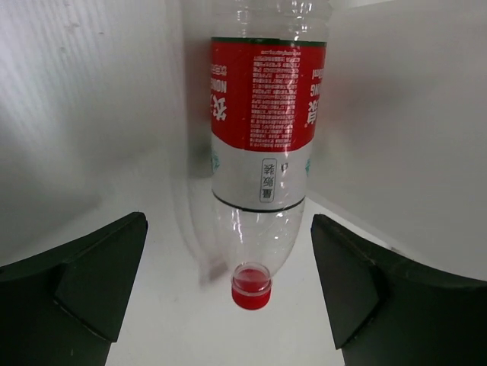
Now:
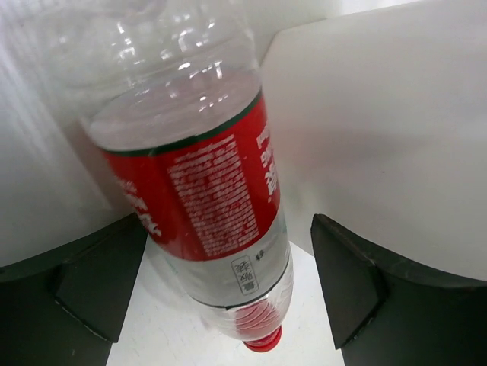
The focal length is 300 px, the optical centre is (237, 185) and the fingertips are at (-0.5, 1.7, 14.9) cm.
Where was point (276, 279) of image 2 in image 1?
[288, 205]
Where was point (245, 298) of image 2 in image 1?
[260, 205]
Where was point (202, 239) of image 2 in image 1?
[252, 127]
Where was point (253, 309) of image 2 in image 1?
[261, 223]
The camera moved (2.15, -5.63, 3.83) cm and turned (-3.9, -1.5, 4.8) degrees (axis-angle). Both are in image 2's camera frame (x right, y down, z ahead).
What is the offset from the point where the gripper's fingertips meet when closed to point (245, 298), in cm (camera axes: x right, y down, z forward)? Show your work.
Same point in image 1: (260, 205)
Lens distortion: small
Corrected for the turn = (260, 205) rotated by (3.9, 1.5, -4.8) degrees = (269, 182)
Disparity in y = 182 - 298 = -116 px
Pixels from centre = 182 - 185 = -3 px
Depth = (focal length * move down - pixels from centre * move ahead) / disparity = (300 * (-5.63) - (-3) * 3.83) / (-116) = (-1689 - (-11.49)) / (-116) = -1677.51 / (-116) = 14.5 cm
Right of the camera = (x - centre x) * depth / focal length = (245 - 237) * 14.5 / 300 = 0.4 cm
Down from the camera = (y - centre y) * depth / focal length = (298 - 185) * 14.5 / 300 = 5.5 cm
From the fingertips = (right, down, depth) - fingertips = (0.4, 5.5, 14.5) - (-0.5, 1.7, 14.9) = (0.9, 3.8, -0.4) cm
If I closed now, would that point be between the fingertips? no
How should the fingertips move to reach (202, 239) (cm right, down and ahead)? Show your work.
Same point in image 1: (252, 127)
Lens distortion: small
Corrected for the turn = (252, 127) rotated by (3.9, 1.5, -4.8) degrees = (254, 104)
Disparity in y = 104 - 239 = -135 px
Pixels from centre = 104 - 185 = -81 px
Depth = (focal length * move down - pixels from centre * move ahead) / disparity = (300 * (-5.63) - (-81) * 3.83) / (-135) = (-1689 - (-310.23)) / (-135) = -1378.77 / (-135) = 10.2 cm
Right of the camera = (x - centre x) * depth / focal length = (202 - 237) * 10.2 / 300 = -1.2 cm
Down from the camera = (y - centre y) * depth / focal length = (239 - 185) * 10.2 / 300 = 1.8 cm
From the fingertips = (right, down, depth) - fingertips = (-1.2, 1.8, 10.2) - (-0.5, 1.7, 14.9) = (-0.7, 0.1, -4.7) cm
If I closed now, would that point be between the fingertips? no
